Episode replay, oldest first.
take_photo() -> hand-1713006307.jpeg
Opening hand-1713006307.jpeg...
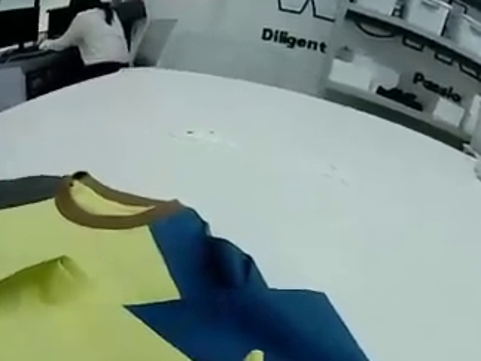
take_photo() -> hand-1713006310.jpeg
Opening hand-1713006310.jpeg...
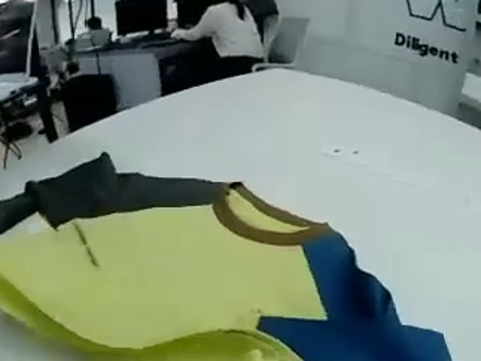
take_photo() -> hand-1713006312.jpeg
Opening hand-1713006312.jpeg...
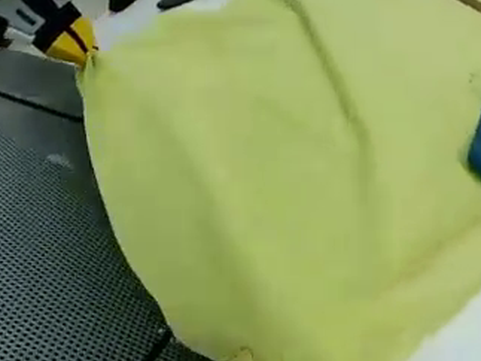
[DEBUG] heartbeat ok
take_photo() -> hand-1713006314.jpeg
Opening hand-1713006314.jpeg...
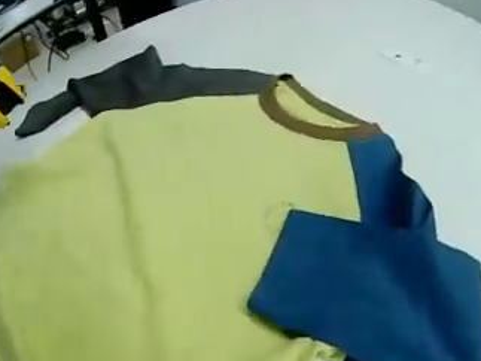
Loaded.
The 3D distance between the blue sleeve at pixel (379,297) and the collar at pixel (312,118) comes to 7.5 inches.
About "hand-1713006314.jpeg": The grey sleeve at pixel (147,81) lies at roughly 15.0 inches from the camera.
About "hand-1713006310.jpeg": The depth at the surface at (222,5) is 76.3 inches.
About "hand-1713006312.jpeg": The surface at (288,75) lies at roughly 9.0 inches from the camera.
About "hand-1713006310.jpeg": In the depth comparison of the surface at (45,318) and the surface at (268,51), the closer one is the surface at (45,318).
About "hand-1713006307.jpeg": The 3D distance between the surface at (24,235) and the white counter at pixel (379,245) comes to 13.7 inches.
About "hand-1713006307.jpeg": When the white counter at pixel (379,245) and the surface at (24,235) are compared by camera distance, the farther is the white counter at pixel (379,245).
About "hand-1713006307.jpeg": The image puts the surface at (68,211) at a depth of 10.6 inches.
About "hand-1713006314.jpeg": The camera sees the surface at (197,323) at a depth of 7.2 inches.
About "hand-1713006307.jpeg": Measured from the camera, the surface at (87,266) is 8.4 inches away.
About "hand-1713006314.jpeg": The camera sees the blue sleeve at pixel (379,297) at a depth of 6.7 inches.
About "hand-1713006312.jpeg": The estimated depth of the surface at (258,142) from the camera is 8.0 inches.
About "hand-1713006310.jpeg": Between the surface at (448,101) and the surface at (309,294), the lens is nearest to the surface at (309,294).
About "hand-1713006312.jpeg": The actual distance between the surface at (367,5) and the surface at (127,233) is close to 10.6 inches.
